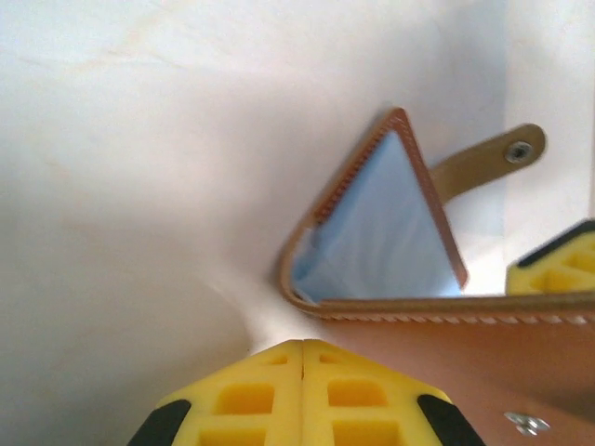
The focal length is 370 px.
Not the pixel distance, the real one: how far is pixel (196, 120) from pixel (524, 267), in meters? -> 0.109 m
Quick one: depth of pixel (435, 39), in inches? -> 6.7 in
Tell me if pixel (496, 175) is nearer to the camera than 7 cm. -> no
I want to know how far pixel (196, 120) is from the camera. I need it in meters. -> 0.086 m
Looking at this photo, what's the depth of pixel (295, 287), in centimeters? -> 10.9 cm
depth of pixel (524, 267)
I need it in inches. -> 4.6 in
